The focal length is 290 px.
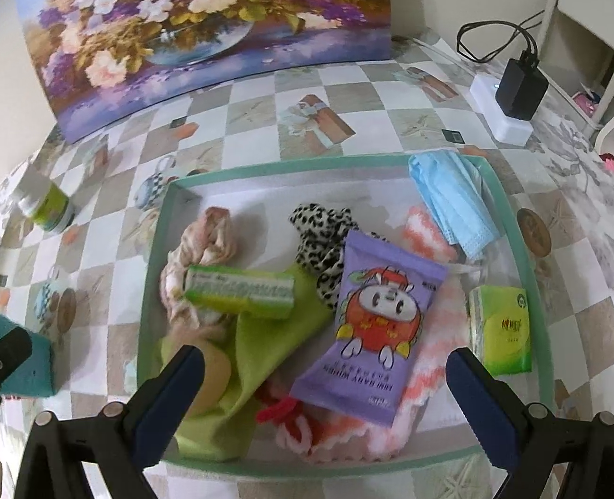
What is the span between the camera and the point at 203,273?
0.525 ft

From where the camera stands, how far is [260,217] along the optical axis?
24.9 centimetres

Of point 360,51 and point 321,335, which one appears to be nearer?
point 321,335

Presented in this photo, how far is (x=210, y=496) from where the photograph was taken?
148 mm

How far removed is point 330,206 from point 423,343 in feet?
0.450

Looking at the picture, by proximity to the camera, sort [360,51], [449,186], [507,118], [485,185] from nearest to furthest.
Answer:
[449,186]
[485,185]
[507,118]
[360,51]

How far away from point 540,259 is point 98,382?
16.84 inches

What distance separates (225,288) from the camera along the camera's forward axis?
0.521ft

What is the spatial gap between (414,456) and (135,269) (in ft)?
0.927

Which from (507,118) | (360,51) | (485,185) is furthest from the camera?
(360,51)

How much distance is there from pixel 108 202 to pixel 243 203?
19.5 centimetres

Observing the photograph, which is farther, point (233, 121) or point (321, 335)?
point (233, 121)

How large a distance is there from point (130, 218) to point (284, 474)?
0.936 ft

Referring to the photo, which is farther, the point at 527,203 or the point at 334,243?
the point at 527,203

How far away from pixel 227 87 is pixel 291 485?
0.466 meters

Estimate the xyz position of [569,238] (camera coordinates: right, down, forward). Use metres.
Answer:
(0.269, -0.015, 0.208)

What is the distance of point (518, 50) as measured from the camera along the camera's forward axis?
373mm

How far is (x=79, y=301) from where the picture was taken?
0.239 metres

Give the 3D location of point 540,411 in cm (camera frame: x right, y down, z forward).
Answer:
(6.6, 4.6, 5.3)

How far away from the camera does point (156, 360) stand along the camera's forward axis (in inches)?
7.49

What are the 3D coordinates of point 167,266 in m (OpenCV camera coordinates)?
(-0.113, 0.012, 0.215)

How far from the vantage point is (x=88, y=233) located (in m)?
0.279

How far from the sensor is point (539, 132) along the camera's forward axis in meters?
0.281
